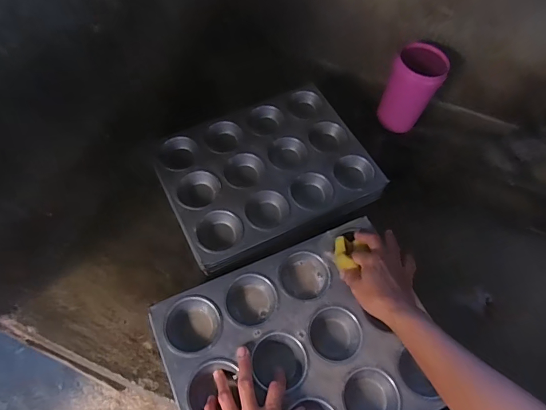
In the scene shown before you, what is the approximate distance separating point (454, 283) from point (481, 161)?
235 millimetres

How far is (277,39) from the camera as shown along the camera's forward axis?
0.822m

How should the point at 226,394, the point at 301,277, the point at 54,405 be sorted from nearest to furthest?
the point at 226,394 → the point at 301,277 → the point at 54,405

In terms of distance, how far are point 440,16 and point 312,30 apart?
240 millimetres

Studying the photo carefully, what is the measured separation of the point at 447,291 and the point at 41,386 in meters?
1.172

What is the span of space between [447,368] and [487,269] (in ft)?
1.358

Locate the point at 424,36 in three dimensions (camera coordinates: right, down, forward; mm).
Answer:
(274, -304, 724)

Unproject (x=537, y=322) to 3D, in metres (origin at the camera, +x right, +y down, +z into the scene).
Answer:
(0.472, 0.210, 0.717)

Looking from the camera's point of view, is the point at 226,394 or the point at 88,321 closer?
the point at 226,394

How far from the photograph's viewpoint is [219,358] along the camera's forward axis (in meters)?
0.492

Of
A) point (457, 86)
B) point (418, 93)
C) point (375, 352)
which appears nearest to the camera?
point (375, 352)

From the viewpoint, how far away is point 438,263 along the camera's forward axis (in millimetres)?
732

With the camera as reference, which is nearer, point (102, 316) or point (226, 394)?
point (226, 394)

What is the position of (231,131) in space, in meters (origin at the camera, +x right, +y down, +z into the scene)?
(-0.070, -0.123, 0.678)

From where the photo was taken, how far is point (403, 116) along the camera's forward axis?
2.350 feet

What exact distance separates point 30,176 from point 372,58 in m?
0.637

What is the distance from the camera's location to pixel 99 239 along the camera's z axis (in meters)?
0.619

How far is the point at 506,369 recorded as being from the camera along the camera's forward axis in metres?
0.679

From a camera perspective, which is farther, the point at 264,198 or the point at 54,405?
the point at 54,405

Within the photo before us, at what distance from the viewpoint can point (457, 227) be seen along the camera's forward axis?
746 mm

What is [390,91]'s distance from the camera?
2.313 feet

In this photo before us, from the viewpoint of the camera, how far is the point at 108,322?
555mm

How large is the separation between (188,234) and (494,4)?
605mm
